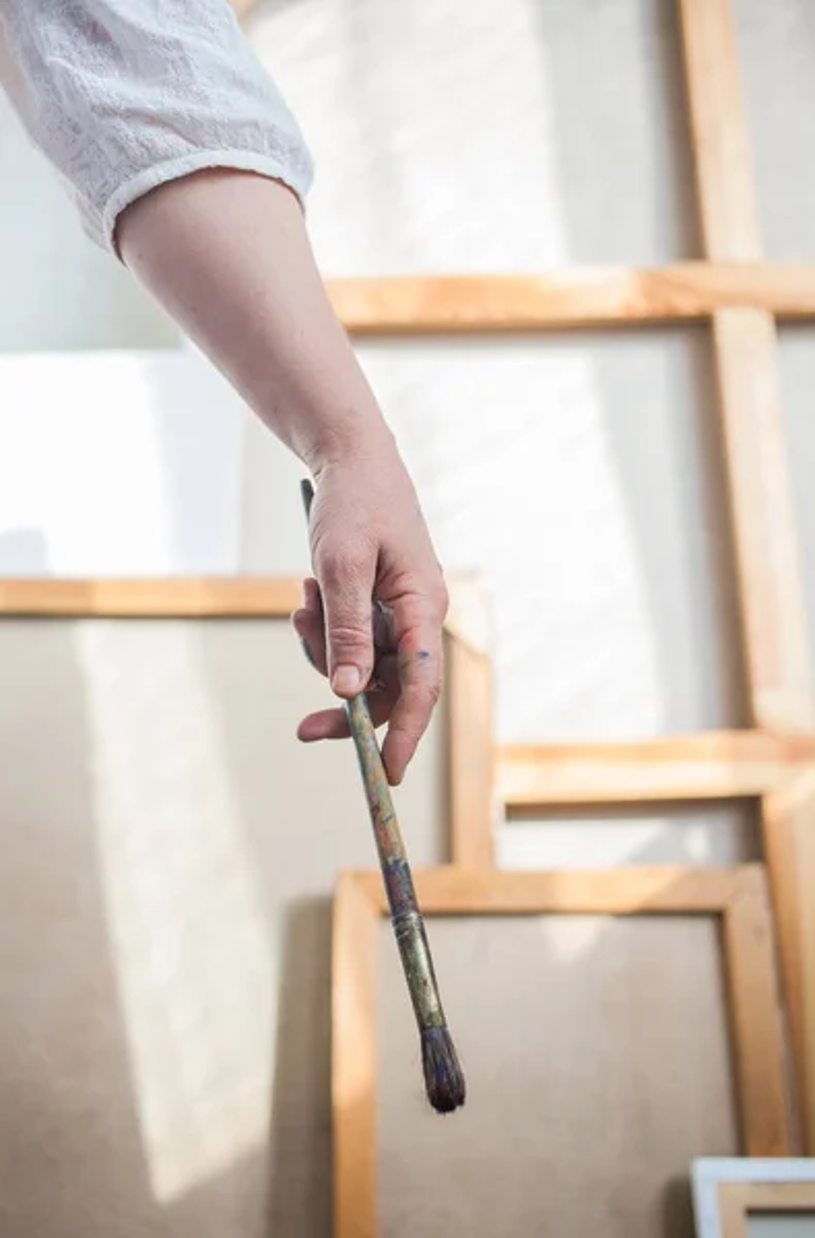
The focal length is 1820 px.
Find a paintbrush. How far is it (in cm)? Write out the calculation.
Position in the image: (407, 908)
Edges: (308, 481), (450, 1106)
Apparent size = sqrt((450 - 308)^2 + (1106 - 481)^2) = 641 px
True size ≈ 30.0 cm
Distance from the camera = focal length * true size / apparent size = 1820 * 30.0 / 641 = 85.2 cm
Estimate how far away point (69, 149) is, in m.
0.956
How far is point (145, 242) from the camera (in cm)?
96.1
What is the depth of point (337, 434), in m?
0.966
